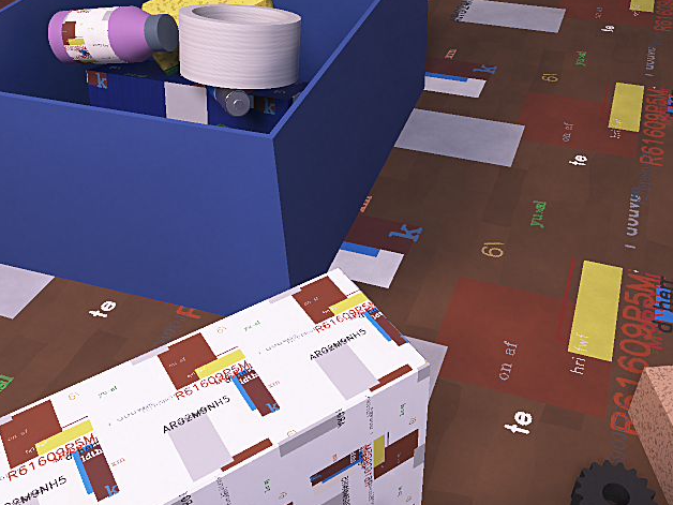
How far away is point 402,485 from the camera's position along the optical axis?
0.896 feet

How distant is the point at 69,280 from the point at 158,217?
0.137 m

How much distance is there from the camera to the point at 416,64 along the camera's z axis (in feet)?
2.472

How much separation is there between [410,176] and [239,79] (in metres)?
0.212

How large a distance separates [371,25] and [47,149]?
265 millimetres

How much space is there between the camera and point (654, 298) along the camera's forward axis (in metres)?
0.546

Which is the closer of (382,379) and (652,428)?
(382,379)

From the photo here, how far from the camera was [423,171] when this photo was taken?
0.690 meters

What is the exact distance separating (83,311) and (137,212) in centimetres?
10.9

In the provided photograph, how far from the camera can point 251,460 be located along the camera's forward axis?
8.26 inches

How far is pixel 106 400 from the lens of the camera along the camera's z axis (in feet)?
0.749

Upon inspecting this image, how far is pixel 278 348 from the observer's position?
0.241m

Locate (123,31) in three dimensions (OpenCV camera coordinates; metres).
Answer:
(-0.174, -0.180, 0.582)

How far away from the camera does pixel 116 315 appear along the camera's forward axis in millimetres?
558

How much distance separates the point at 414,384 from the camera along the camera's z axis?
9.28 inches

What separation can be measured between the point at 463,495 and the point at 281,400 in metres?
0.246

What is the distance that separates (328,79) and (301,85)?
14.7 centimetres

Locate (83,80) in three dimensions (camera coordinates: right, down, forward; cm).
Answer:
(-25.0, -16.9, 70.3)

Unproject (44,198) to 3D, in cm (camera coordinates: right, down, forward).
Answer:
(-21.8, -4.0, 53.5)
